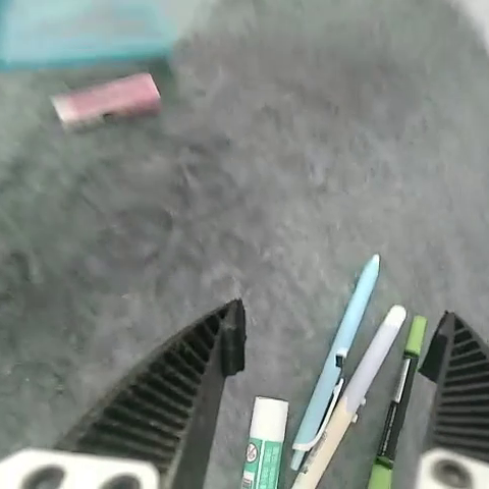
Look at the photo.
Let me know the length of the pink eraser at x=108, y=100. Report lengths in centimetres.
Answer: 6.3cm
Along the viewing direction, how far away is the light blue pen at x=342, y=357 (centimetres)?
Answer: 29.1cm
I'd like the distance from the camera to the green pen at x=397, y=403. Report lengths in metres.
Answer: 0.296m
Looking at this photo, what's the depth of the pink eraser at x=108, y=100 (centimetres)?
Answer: 28.4cm
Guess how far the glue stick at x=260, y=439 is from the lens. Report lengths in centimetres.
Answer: 26.2cm
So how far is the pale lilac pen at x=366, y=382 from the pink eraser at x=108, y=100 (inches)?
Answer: 9.4in
